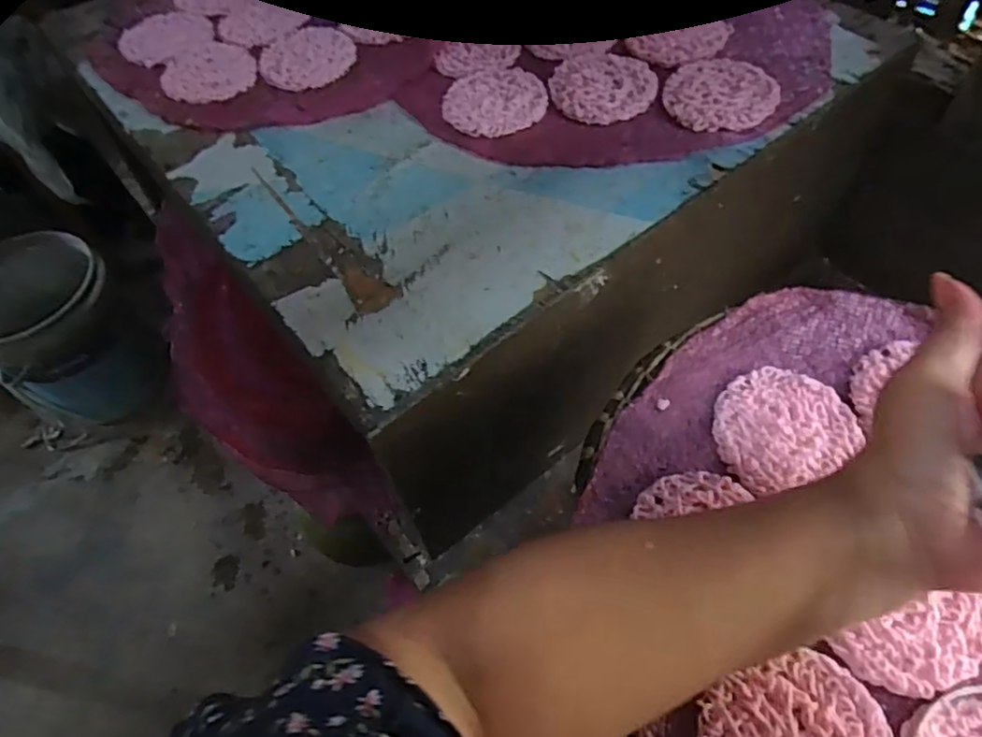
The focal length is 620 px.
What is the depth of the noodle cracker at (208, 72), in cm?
52.6
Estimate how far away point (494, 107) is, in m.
0.477
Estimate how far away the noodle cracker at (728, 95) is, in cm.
46.4
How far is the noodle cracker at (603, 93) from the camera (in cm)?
48.0
